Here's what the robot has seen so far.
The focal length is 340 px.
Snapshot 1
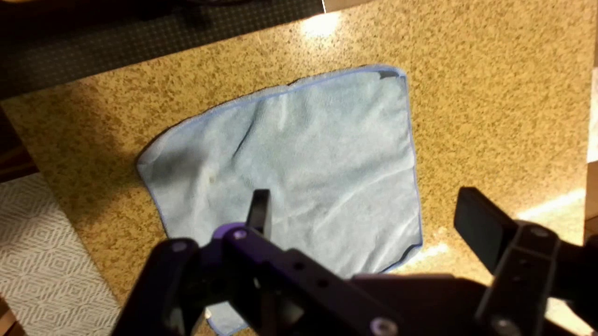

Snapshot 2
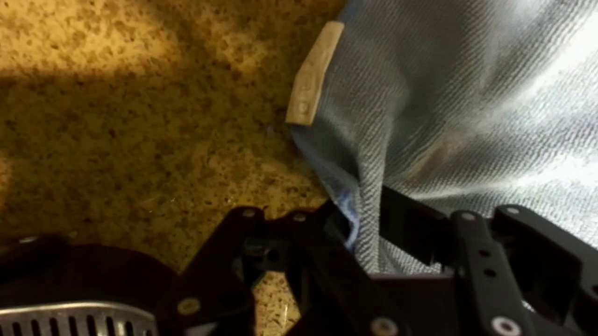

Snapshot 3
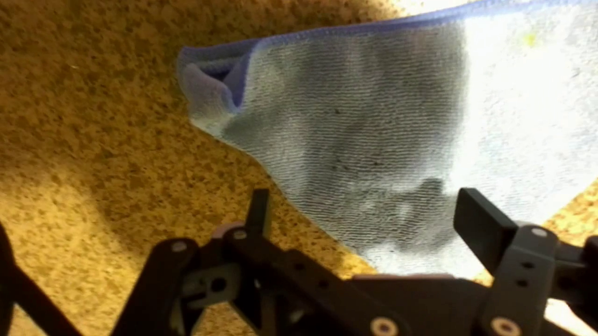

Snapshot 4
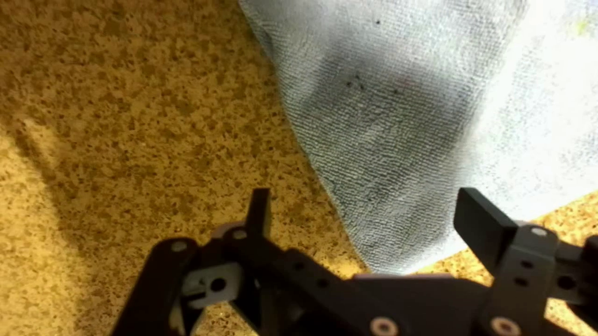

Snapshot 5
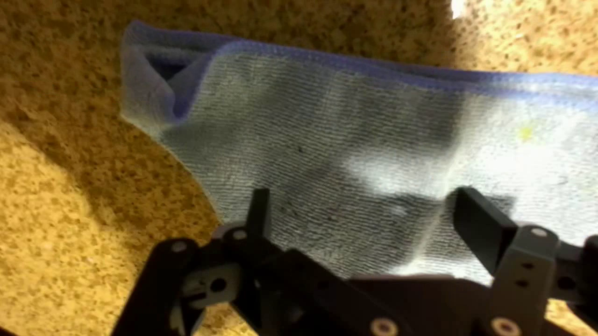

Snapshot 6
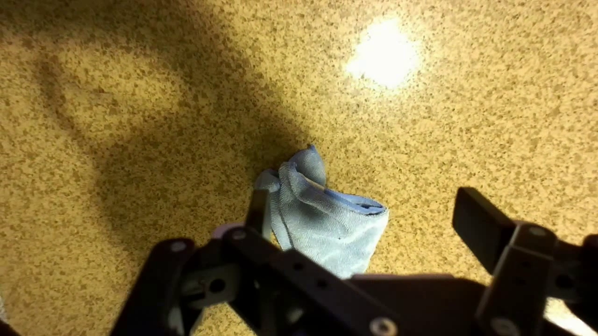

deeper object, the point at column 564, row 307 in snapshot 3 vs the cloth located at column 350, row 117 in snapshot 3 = point at column 564, row 307 in snapshot 3
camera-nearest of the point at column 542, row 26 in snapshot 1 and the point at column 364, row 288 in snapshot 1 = point at column 364, row 288 in snapshot 1
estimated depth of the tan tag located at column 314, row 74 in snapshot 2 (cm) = 16
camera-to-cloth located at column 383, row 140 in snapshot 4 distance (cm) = 18
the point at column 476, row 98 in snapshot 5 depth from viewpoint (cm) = 14
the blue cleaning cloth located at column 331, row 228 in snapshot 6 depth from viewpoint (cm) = 39
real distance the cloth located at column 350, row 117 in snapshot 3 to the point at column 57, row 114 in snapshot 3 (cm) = 20
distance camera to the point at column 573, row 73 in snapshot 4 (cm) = 17
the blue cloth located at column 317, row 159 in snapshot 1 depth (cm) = 51
